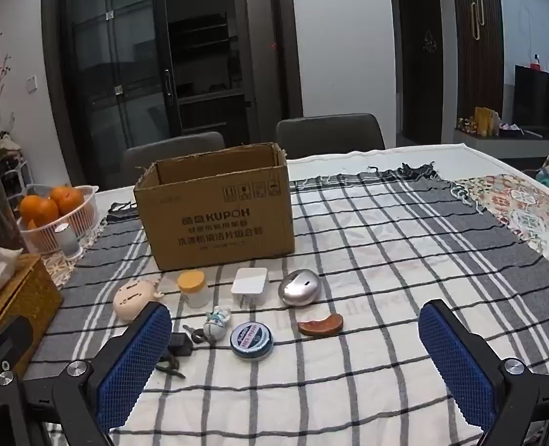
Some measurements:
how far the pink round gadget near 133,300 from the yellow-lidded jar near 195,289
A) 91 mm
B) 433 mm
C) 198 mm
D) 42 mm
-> A) 91 mm
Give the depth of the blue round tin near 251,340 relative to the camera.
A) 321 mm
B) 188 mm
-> A) 321 mm
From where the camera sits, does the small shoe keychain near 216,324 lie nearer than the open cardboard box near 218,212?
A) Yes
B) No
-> A) Yes
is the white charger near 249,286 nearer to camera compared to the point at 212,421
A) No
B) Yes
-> A) No
